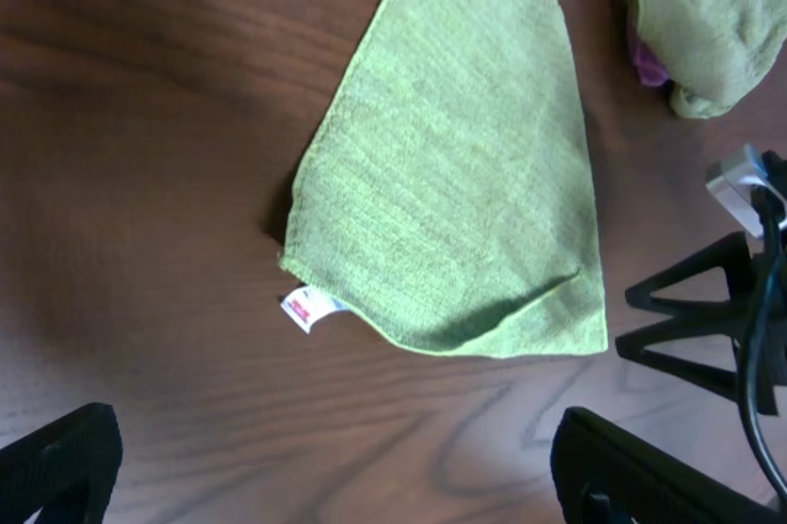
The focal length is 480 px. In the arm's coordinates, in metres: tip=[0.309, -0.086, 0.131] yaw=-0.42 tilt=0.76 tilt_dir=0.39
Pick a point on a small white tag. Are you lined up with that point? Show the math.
Small white tag: at (309, 304)
Where the gripper would land, going straight down: (156, 353)
Error right in the image ≈ 0.079 m
Error up in the image ≈ 0.021 m
Image right, in the arm's axes = (cos(yaw), sin(yaw)) = (cos(-0.42), sin(-0.42)) = (0.913, -0.408)
Image up, in the arm's axes = (-sin(yaw), cos(yaw)) = (0.408, 0.913)
Move = error right × image right + error up × image up = 0.079 × (0.913, -0.408) + 0.021 × (0.408, 0.913) = (0.081, -0.013) m
Target = tip + move = (0.309, -0.086) + (0.081, -0.013) = (0.390, -0.099) m
Distance to move = √(0.081² + (-0.013)²) = 0.082 m
Lined up (within 0.02 m)? 0.082 ≥ 0.02, so no
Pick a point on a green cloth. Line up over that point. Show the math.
Green cloth: at (442, 232)
Where the gripper would land, going straight down: (156, 353)
Error right in the image ≈ 0.177 m
Error up in the image ≈ 0.068 m
Image right, in the arm's axes = (cos(yaw), sin(yaw)) = (cos(-0.42), sin(-0.42)) = (0.913, -0.408)
Image up, in the arm's axes = (-sin(yaw), cos(yaw)) = (0.408, 0.913)
Move = error right × image right + error up × image up = 0.177 × (0.913, -0.408) + 0.068 × (0.408, 0.913) = (0.189, -0.010) m
Target = tip + move = (0.309, -0.086) + (0.189, -0.010) = (0.498, -0.096) m
Distance to move = √(0.189² + (-0.010)²) = 0.189 m
Lined up already (within 0.02 m)? 0.189 ≥ 0.02, so no
